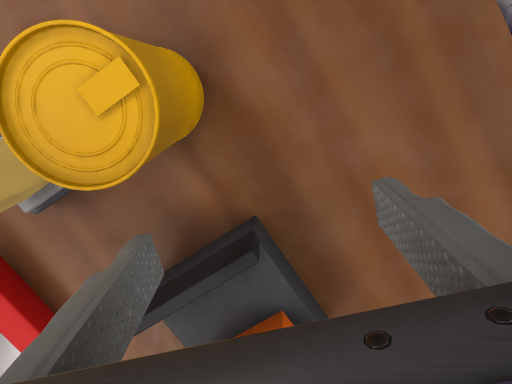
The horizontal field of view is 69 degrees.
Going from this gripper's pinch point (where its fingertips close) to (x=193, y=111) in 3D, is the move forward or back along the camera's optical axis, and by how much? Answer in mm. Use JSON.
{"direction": "forward", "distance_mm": 64}

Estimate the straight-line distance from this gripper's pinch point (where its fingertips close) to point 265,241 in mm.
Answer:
103

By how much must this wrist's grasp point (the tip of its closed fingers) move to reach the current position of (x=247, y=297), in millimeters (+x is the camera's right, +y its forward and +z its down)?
(-10, 96, 61)

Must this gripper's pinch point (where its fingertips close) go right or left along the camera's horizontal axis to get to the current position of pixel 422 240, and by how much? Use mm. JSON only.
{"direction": "right", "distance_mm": 51}

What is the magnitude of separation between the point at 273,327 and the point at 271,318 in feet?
0.038

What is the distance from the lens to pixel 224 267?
236mm

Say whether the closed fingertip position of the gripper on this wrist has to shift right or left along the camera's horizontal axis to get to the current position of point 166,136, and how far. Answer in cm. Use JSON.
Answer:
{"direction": "left", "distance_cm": 4.9}

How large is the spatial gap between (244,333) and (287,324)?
1.40 inches

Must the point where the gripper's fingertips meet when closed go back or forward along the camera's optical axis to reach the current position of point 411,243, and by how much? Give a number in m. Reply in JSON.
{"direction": "back", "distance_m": 0.051}

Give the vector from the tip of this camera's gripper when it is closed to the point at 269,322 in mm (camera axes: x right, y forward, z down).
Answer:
(6, 90, 78)

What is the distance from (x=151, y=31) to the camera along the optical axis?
0.270 metres

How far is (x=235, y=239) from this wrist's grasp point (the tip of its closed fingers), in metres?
0.103

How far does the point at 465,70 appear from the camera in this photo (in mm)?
274

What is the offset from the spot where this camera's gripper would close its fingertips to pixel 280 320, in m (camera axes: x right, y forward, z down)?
(0.014, 0.084, 0.074)

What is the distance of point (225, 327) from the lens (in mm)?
289

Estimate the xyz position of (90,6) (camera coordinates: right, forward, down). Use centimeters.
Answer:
(-11.8, 26.6, -13.3)

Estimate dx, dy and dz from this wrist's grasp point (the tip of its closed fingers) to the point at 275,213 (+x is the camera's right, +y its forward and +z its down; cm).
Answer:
(1.2, 12.4, -0.1)

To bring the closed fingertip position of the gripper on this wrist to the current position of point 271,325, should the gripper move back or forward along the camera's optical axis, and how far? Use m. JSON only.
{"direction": "forward", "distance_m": 0.085}

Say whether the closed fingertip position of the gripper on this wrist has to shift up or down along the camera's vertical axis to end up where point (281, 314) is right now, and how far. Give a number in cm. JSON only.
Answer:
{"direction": "down", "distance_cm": 7.2}
